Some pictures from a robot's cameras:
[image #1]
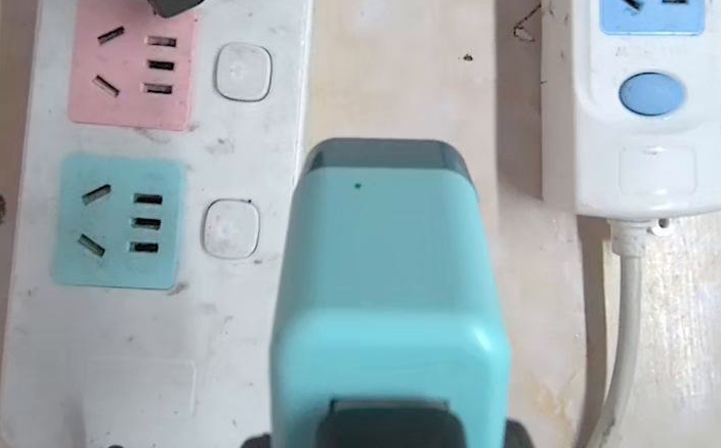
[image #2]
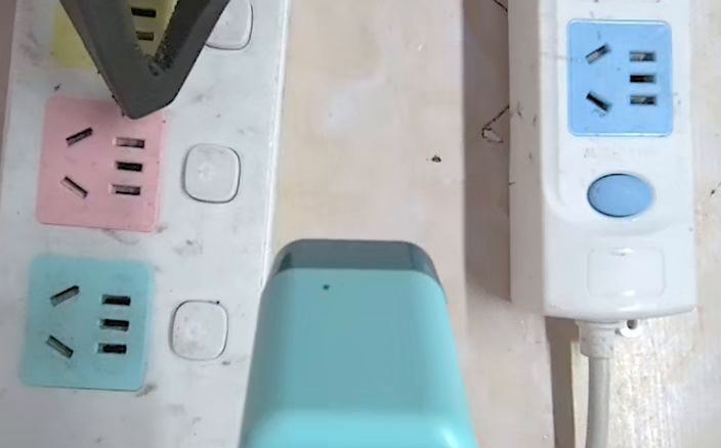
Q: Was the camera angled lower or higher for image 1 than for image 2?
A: lower
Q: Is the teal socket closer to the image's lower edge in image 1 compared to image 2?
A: no
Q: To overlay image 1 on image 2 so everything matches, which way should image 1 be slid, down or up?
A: down
